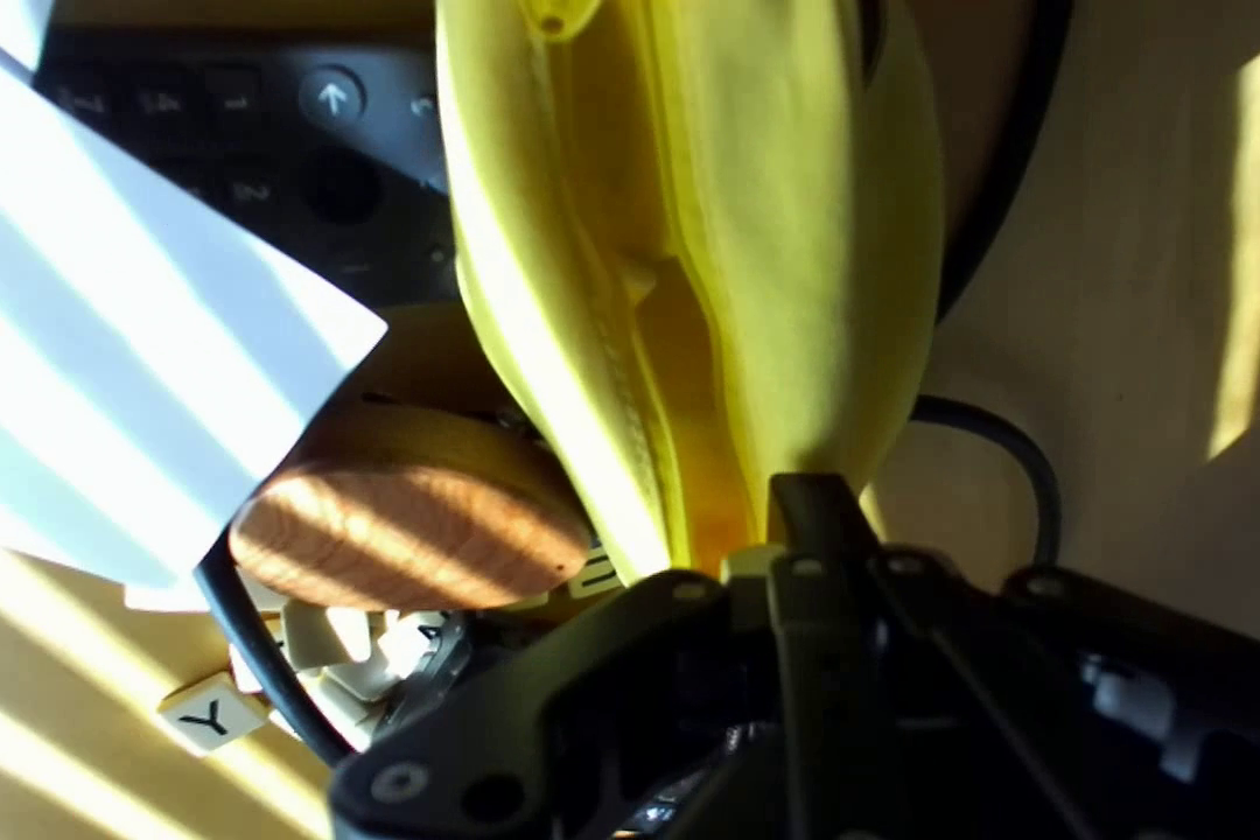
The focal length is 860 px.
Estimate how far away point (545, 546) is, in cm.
17.7
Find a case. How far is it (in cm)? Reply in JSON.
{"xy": [788, 233], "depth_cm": 14.3}
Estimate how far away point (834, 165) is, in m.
0.138
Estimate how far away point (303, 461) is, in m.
0.153
